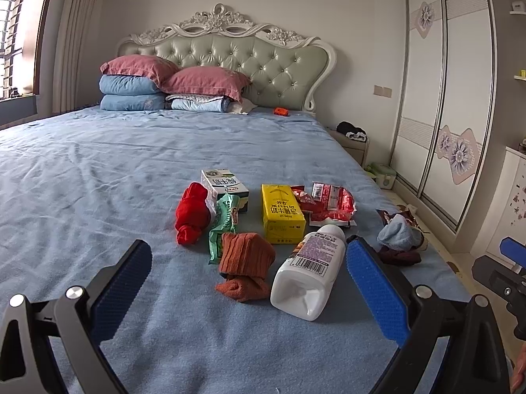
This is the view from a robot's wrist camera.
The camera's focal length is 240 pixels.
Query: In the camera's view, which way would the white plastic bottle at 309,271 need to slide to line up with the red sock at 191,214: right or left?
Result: left
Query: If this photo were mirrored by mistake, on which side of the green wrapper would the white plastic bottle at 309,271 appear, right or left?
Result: left
